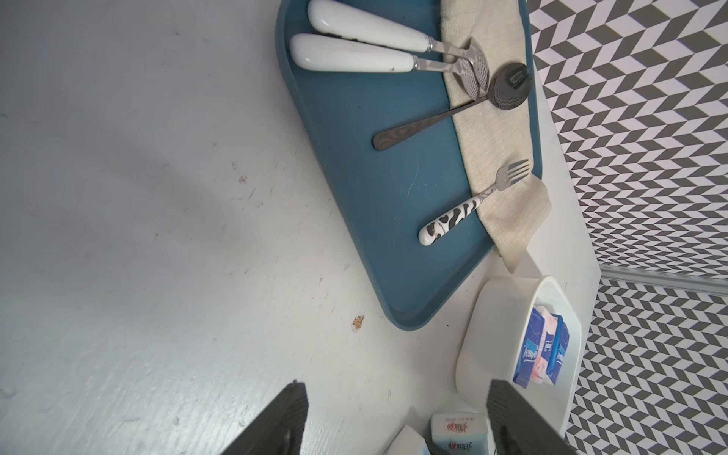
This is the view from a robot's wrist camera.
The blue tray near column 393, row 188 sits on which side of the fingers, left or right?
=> right
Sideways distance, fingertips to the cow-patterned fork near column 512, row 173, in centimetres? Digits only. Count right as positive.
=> 15.4
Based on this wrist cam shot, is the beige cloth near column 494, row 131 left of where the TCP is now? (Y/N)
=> N.
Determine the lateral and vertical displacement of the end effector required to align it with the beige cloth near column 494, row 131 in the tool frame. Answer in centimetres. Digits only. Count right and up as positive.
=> (12.2, 6.1)
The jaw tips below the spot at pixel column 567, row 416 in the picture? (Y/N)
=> N.
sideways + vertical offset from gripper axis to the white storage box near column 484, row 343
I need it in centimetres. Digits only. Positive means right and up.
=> (10.5, -11.9)
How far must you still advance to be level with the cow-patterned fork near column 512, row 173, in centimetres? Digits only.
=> 23.9
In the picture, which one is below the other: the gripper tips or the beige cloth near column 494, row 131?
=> The gripper tips.
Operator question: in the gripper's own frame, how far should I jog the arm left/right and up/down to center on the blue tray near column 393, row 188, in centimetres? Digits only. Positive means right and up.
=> (1.0, 2.9)
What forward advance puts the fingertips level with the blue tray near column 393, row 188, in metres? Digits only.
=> 0.139
